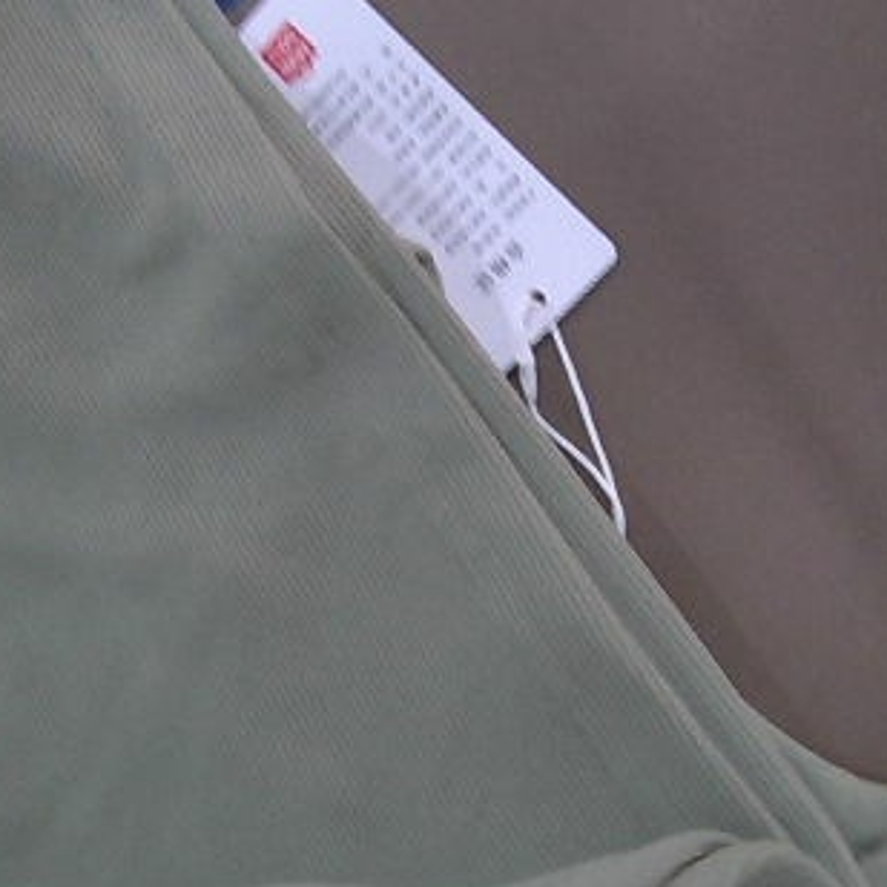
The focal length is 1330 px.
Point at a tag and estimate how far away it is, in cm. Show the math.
Pixel: (440, 176)
Endpoints: (257, 6), (563, 312)
Apparent size = √((563 − 257)² + (312 − 6)²) = 433 px
Physical size ≈ 10.1 cm
Depth = focal length × physical size ÷ apparent size = 1330 × 10.1 ÷ 433 = 31.0 cm
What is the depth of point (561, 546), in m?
0.291
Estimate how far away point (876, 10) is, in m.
0.279
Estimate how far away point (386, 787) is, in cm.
30.2
